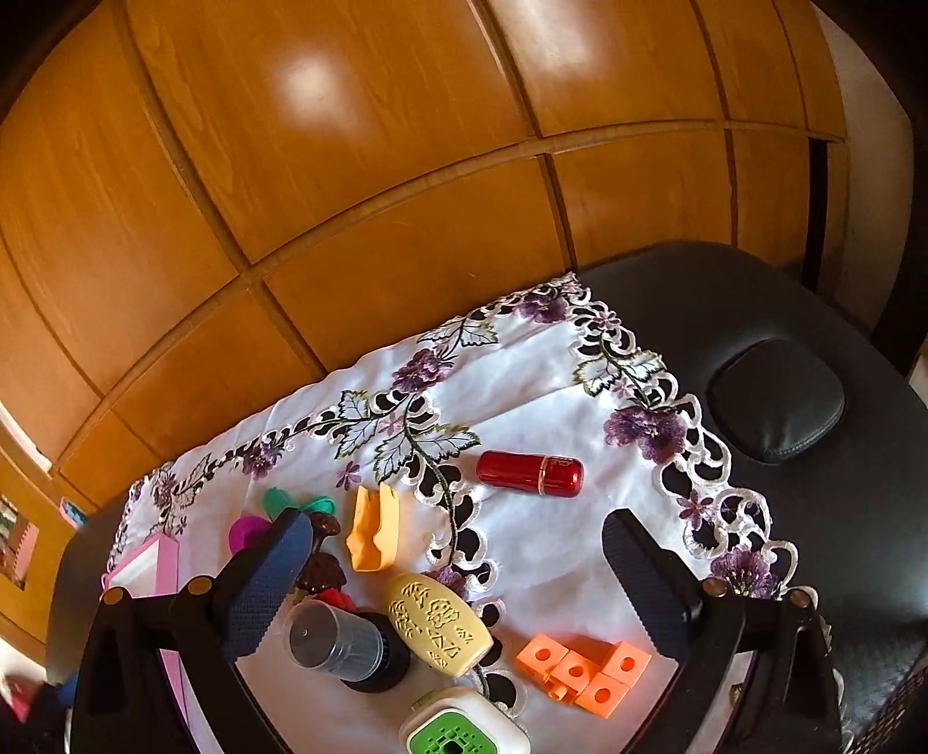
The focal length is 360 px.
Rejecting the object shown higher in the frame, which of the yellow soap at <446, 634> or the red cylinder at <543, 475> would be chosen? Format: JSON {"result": "the yellow soap"}
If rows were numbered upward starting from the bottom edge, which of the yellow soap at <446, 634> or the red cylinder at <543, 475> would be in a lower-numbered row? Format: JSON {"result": "the yellow soap"}
